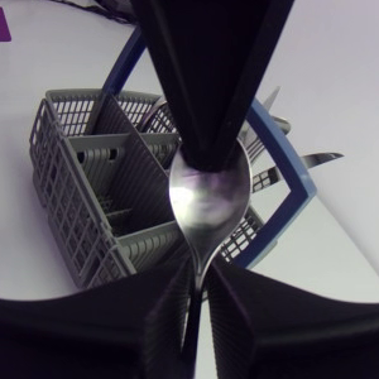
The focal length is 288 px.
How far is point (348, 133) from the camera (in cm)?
62.7
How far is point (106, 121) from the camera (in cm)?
27.9
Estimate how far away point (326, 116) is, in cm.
65.3
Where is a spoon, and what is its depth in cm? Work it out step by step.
Pixel: (211, 200)
Edge pixels: (176, 221), (244, 215)
Size in the image = sqrt((244 - 176)^2 + (221 - 215)^2) = 68 px
True size: about 2.4 cm
Distance = focal length * true size / size in the image = 288 * 2.4 / 68 = 10.2 cm
